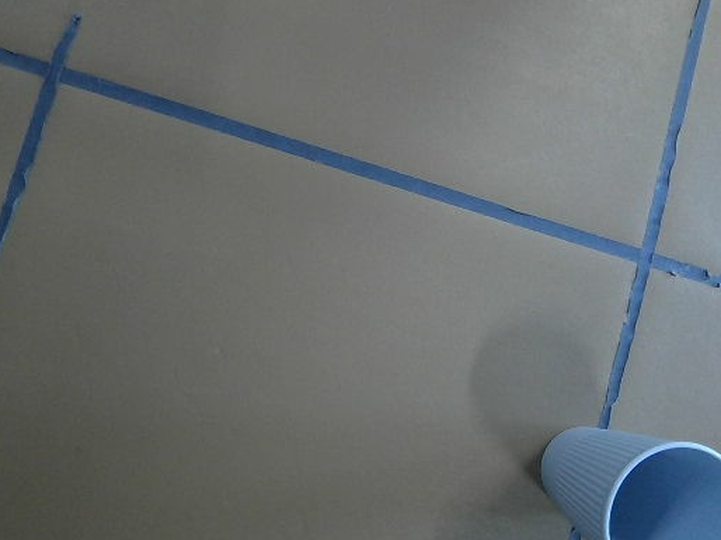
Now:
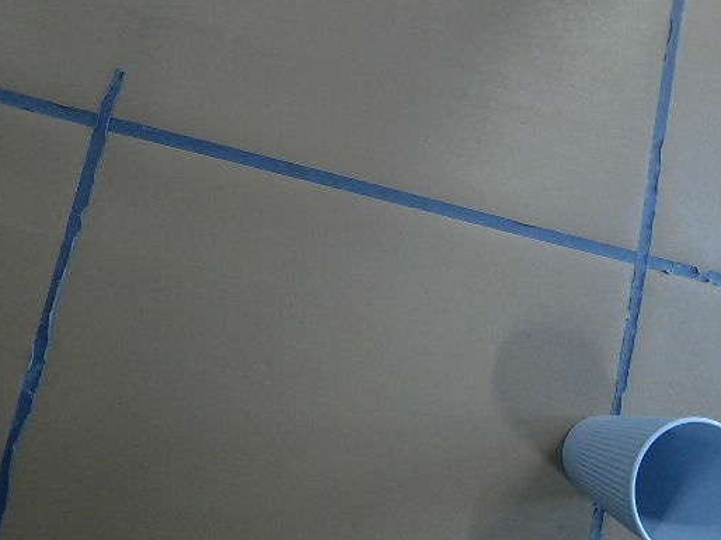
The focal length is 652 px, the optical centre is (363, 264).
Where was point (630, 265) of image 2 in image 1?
[632, 264]
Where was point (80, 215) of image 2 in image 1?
[25, 173]
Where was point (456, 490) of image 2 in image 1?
[420, 497]
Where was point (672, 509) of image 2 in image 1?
[654, 539]
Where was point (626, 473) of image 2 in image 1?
[602, 498]
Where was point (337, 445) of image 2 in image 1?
[292, 440]
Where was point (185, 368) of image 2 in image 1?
[131, 347]
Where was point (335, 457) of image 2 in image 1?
[290, 454]
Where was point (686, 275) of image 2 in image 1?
[694, 278]
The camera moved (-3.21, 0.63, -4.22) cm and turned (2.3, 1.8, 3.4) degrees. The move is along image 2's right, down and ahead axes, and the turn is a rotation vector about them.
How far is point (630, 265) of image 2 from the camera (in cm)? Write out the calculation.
Same point in image 1: (632, 264)
Lens distortion: small
Without the rotation = (632, 264) rotated by (-2.3, -1.8, -3.4) degrees = (609, 275)
Parallax in x = 609 - 630 = -21 px
Pixels from centre = 609 - 363 = 246 px
Depth = (focal length · move right - pixels from centre · move ahead) / parallax = (652 · (-3.21) - 246 · (-4.22)) / (-21) = (-2092.92 - (-1038.12)) / (-21) = -1054.8 / (-21) = 50.2 cm
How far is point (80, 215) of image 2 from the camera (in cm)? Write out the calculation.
Same point in image 1: (25, 173)
Lens distortion: small
Without the rotation = (25, 173) rotated by (-2.3, -1.8, -3.4) degrees = (-4, 219)
Parallax in x = -4 - 80 = -84 px
Pixels from centre = -4 - 363 = -367 px
Depth = (focal length · move right - pixels from centre · move ahead) / parallax = (652 · (-3.21) - (-367) · (-4.22)) / (-84) = (-2092.92 - 1548.74) / (-84) = -3641.66 / (-84) = 43.4 cm
